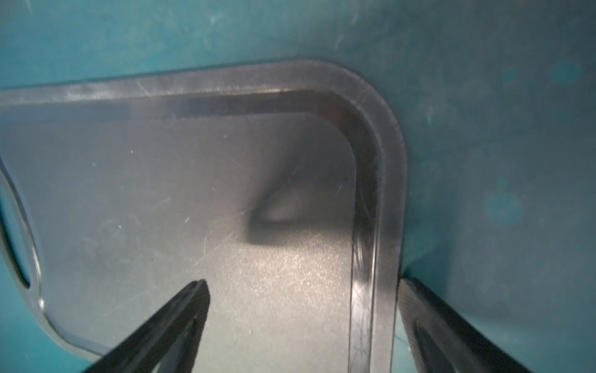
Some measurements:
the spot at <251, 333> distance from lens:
126 mm
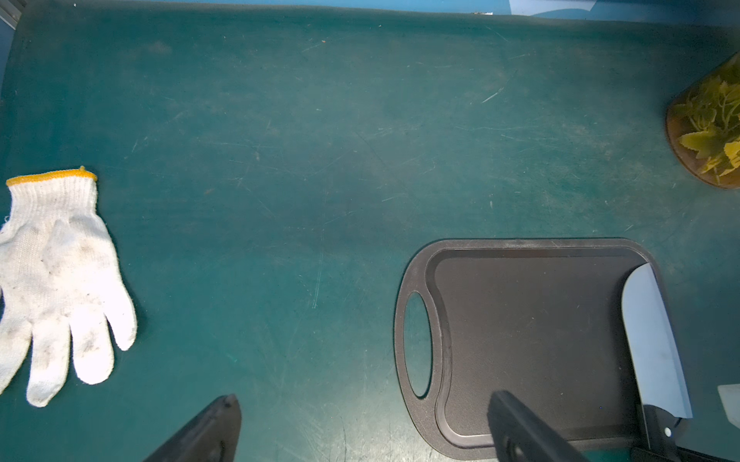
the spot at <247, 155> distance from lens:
290 mm
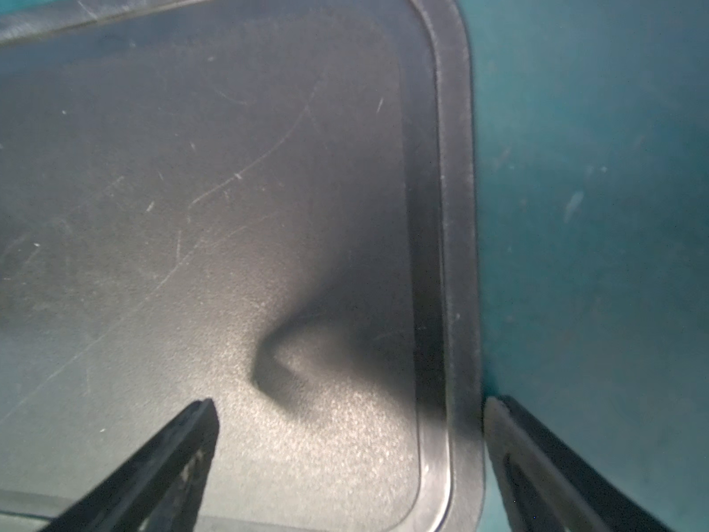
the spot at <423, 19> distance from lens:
88 mm
